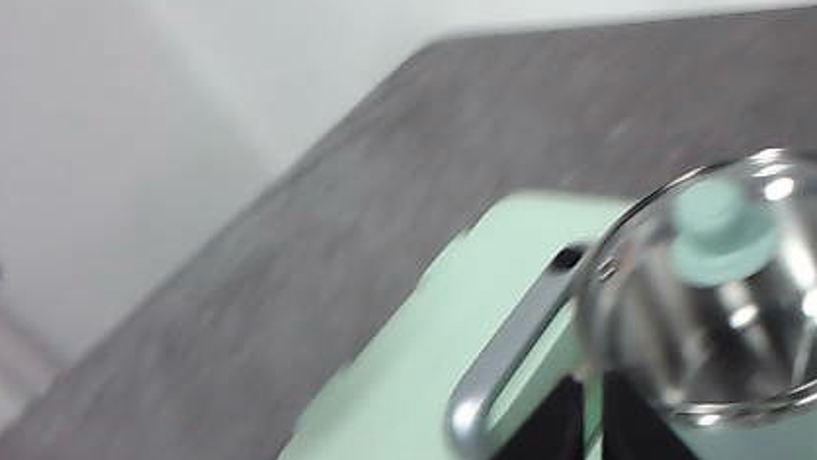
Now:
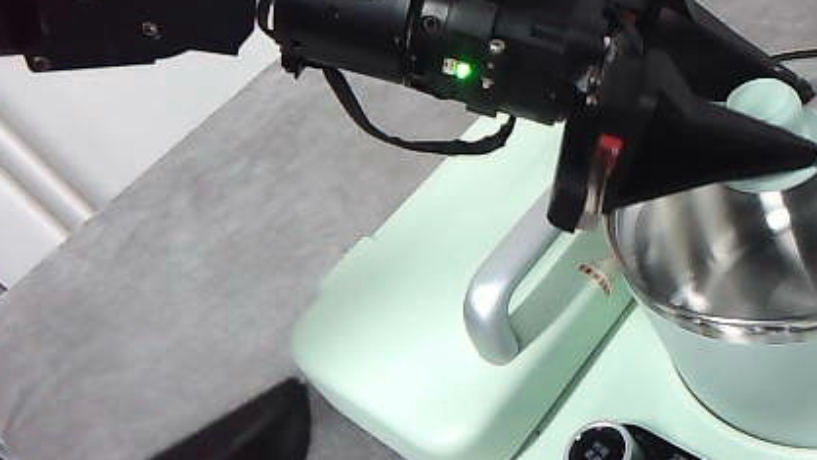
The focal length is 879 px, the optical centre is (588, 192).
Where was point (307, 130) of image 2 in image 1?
[276, 274]
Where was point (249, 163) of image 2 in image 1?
[216, 314]
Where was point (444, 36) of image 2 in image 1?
moved
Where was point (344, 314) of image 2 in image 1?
[325, 449]
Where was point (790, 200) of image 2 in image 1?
[748, 296]
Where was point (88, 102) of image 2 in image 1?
[46, 271]
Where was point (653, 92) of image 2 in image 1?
moved
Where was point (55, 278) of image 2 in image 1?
[18, 449]
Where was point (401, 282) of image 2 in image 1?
[381, 412]
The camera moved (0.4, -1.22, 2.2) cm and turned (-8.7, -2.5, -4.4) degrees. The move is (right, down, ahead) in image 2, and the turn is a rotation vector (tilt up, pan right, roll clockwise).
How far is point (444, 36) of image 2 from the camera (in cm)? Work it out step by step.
Match in image 1: it moved, so can't triangulate
Estimated depth ≈ 29.1 cm
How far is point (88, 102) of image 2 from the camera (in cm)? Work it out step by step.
Match in image 1: (46, 271)
Lens distortion: small
With the camera's turn undone = (46, 271) rotated by (8.7, 2.5, 4.4) degrees = (98, 98)
Parallax in x = 98 - 88 = 10 px
Pixels from centre = 98 - 588 = -490 px
Depth = (focal length × move right - pixels from centre × move ahead) / parallax = (879 × 0.4 - (-490) × 2.2) / 10 = (351.6 - (-1078)) / 10 = 1429.6 / 10 = 143.0 cm
